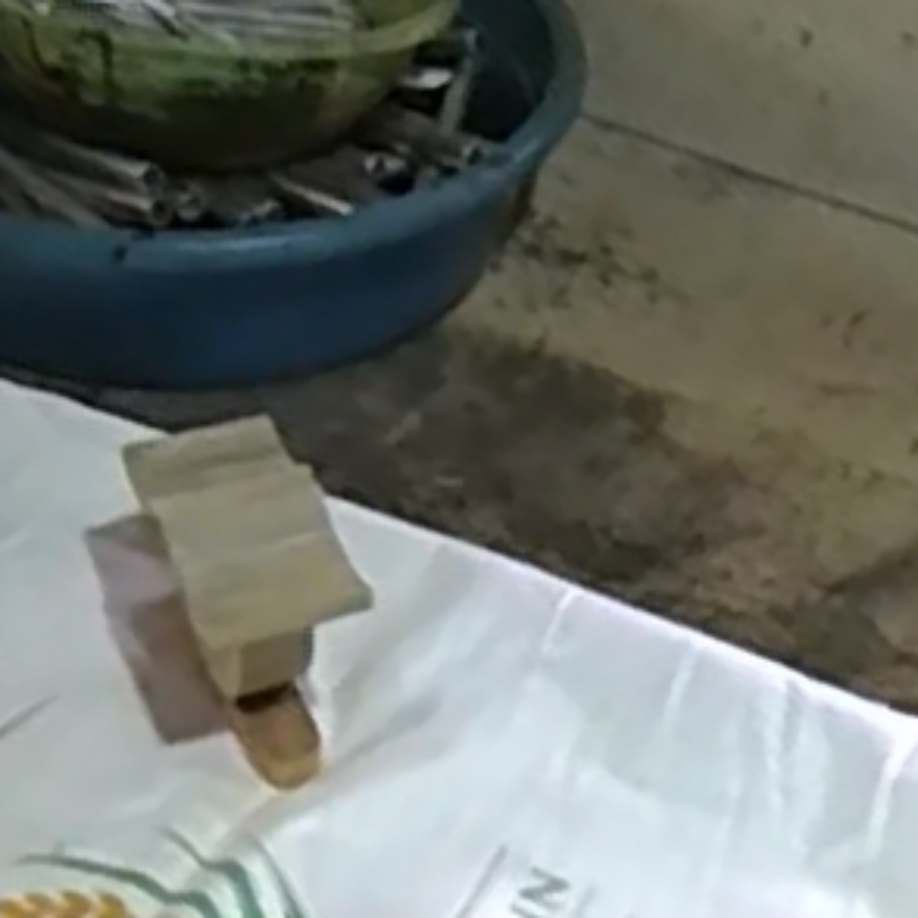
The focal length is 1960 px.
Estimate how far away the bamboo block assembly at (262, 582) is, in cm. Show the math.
Edges: (155, 434), (305, 783)
Physical span ≈ 12.6 cm
Span in the image = √((305 - 155)² + (783 - 434)²) = 380 px
Distance = focal length × physical span / span in the image = 1960 × 12.6 / 380 = 65.0 cm
